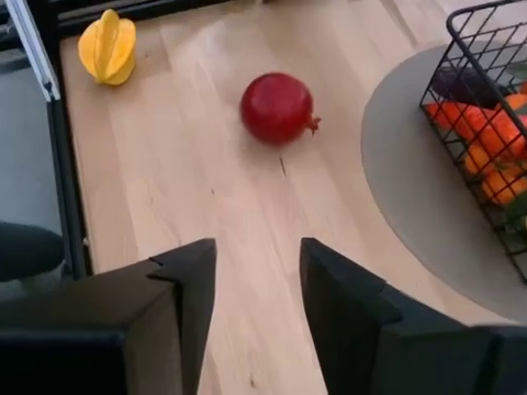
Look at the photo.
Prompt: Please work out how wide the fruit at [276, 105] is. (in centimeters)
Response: 7.5 cm

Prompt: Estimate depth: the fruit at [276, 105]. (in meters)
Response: 0.363 m

